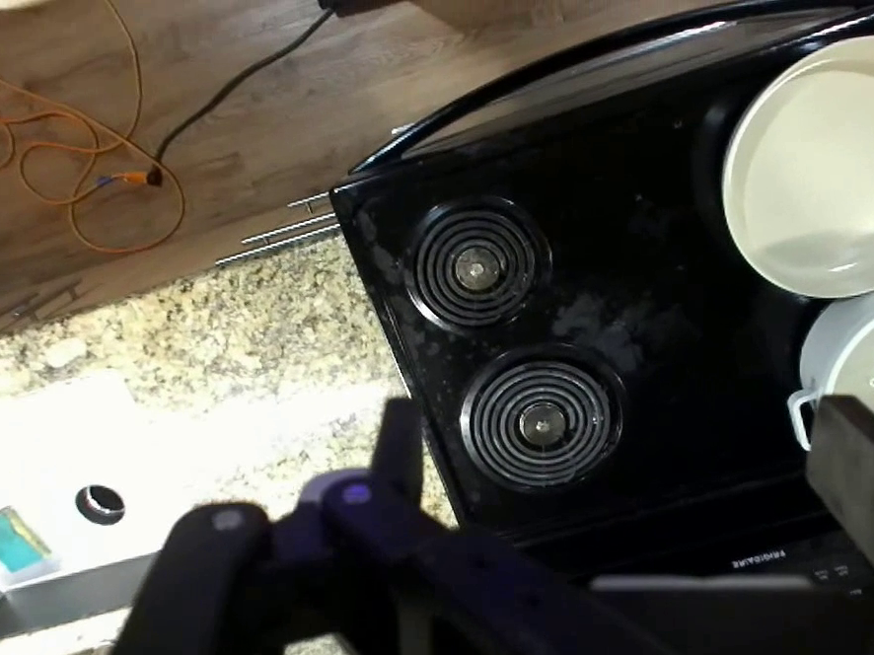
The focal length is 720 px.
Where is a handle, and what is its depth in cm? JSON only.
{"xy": [795, 420], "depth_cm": 87.0}
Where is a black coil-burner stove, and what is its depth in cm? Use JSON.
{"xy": [594, 336], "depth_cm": 93.4}
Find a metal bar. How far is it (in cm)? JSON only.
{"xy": [300, 240], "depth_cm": 93.6}
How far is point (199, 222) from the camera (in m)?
1.838
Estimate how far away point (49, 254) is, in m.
1.867
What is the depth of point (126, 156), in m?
1.787
